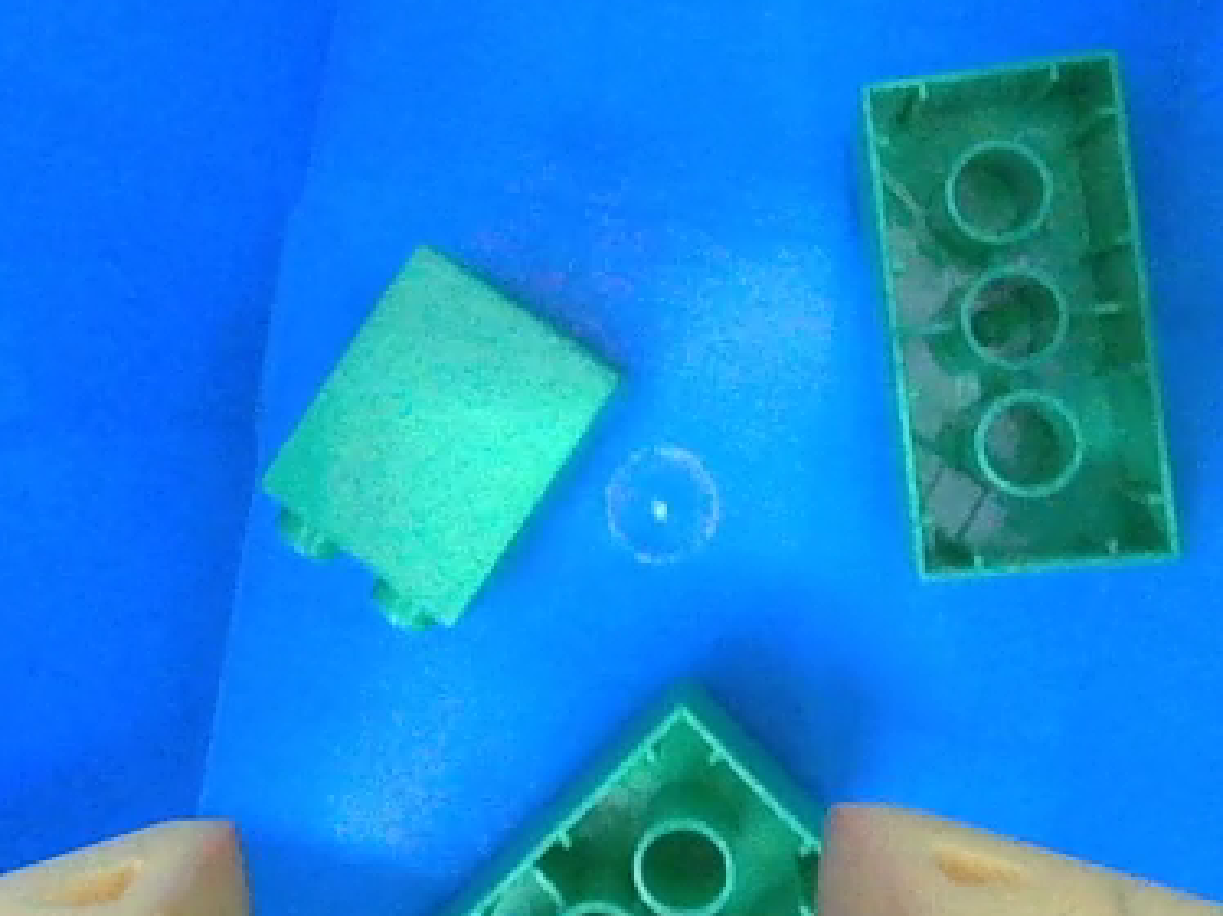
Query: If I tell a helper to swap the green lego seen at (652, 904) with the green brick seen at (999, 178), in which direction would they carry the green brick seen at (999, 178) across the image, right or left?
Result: left
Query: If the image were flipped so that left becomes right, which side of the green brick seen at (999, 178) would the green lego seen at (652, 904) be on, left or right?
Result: right
